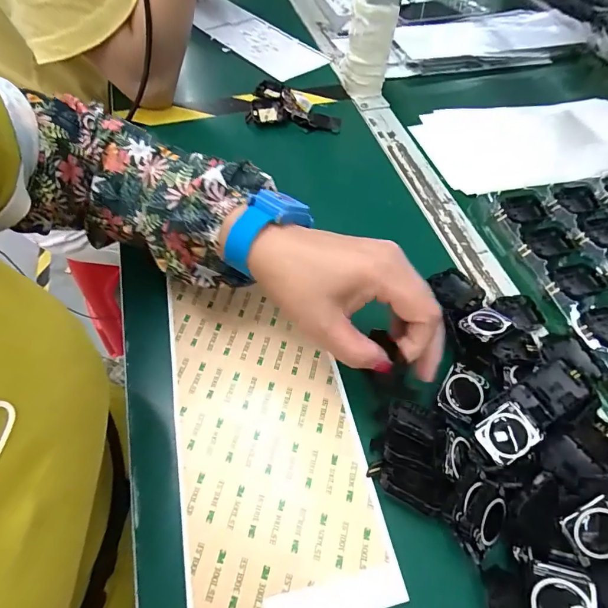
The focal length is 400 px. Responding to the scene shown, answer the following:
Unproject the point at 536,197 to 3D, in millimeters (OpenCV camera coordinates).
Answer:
(242, -111, 418)

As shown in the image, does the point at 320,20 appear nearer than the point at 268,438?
No

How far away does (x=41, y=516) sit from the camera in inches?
6.80

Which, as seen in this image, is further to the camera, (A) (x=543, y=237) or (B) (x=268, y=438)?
(A) (x=543, y=237)

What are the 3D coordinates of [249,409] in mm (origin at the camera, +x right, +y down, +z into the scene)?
(-40, 78, 293)

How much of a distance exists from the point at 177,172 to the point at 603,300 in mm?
364

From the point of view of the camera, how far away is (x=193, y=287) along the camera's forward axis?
1.158ft

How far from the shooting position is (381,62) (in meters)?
0.489

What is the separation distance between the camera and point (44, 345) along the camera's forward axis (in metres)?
0.194

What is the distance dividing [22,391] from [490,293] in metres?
0.348

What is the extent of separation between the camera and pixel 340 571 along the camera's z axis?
0.240 meters

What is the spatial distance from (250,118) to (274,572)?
0.461m

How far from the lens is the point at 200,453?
0.275m

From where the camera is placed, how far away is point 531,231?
1.279ft

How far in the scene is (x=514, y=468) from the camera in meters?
0.263

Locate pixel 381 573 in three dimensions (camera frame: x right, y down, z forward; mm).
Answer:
(47, 162, 240)

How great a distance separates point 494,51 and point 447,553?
652mm

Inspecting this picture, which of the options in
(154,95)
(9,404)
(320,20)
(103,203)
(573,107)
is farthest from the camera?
(320,20)

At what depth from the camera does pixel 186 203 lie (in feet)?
0.837

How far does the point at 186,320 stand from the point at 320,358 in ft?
0.381

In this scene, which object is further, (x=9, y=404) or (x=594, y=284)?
(x=594, y=284)

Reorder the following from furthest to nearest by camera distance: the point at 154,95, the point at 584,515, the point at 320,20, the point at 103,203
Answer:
the point at 320,20 → the point at 154,95 → the point at 103,203 → the point at 584,515

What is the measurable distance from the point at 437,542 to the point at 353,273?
181 millimetres
